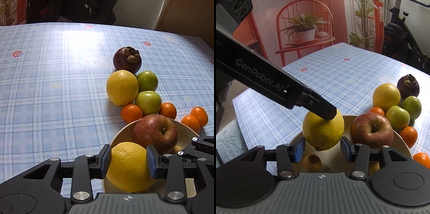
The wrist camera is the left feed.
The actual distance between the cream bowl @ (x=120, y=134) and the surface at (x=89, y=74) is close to 6 inches.
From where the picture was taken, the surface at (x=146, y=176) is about 5 inches away.
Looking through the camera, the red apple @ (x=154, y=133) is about 8 inches away.
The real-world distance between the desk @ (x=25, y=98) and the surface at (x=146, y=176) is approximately 9 inches.
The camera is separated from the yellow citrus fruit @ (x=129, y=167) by 5 inches.
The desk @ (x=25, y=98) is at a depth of 10 inches.
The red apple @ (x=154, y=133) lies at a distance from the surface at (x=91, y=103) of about 5 inches.
